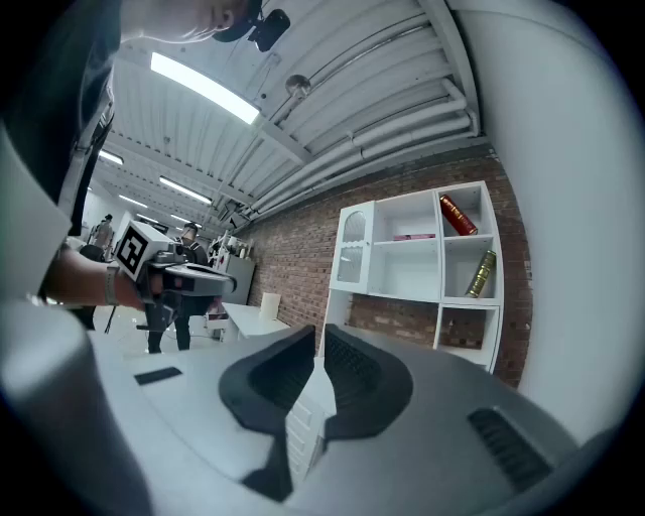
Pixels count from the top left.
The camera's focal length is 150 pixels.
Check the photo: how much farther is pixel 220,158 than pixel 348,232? 2.8 ft farther.
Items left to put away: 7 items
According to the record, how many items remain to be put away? There are 7 items left to put away.
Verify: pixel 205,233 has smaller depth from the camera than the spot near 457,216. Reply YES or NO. NO
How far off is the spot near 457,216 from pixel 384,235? ~1.7 ft
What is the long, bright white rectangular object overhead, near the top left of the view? A ceiling strip light.
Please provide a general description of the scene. The photo shows an indoor workspace seen through a wide-angle lens, with dark gripper fingers holding a pale slotted utensil in the foreground. A white shelving unit holding a few items stands against a brick wall on the right. People are visible on the left beneath a white ceiling with exposed pipes.
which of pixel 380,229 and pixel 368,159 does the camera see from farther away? Pixel 368,159.
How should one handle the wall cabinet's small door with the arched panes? Move it gently by its frame and avoid pressing on the panes.
